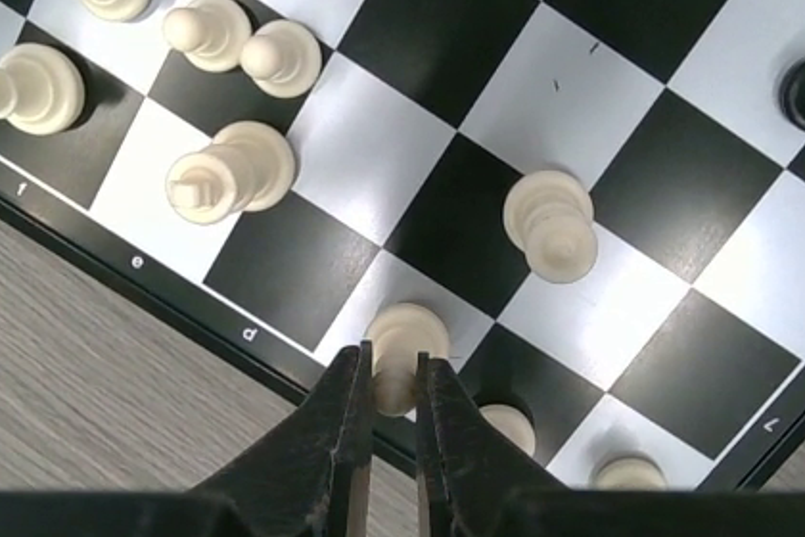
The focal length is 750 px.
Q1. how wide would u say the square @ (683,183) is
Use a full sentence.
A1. A grasp on the square @ (683,183) requires a jaw opening of about 3.0 cm.

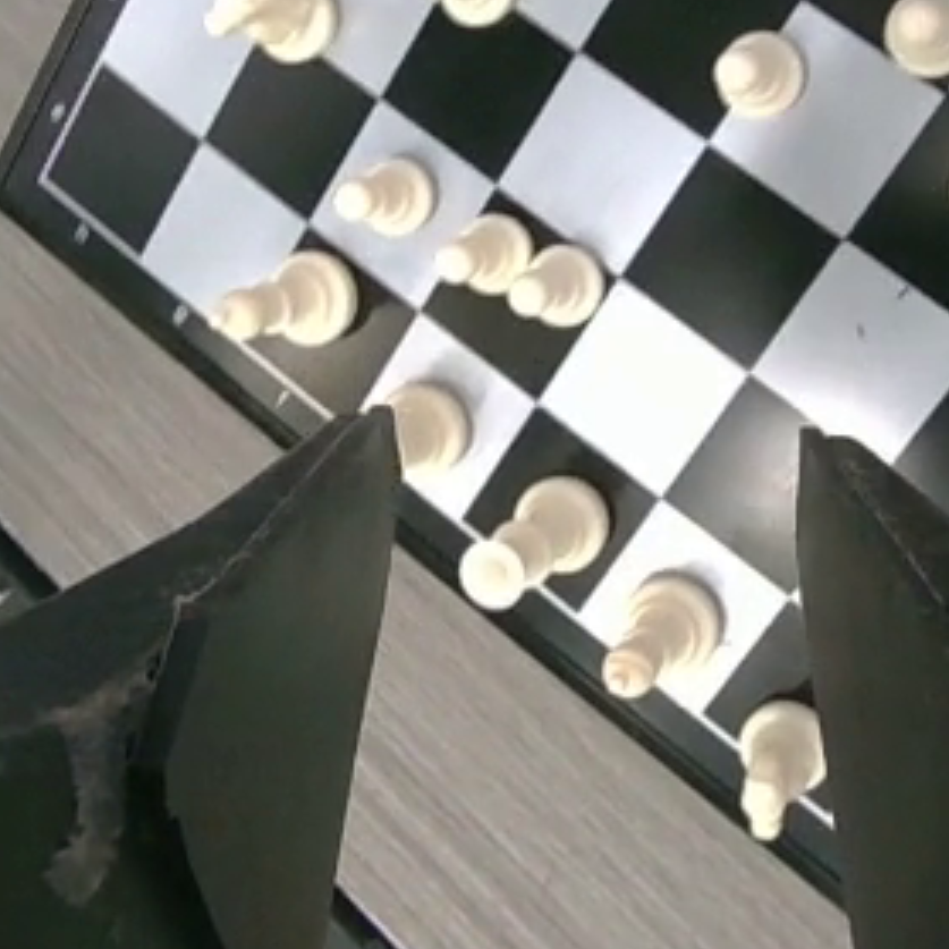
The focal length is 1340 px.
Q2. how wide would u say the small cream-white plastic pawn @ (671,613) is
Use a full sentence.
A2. A grasp on the small cream-white plastic pawn @ (671,613) requires a jaw opening of about 1.7 cm.

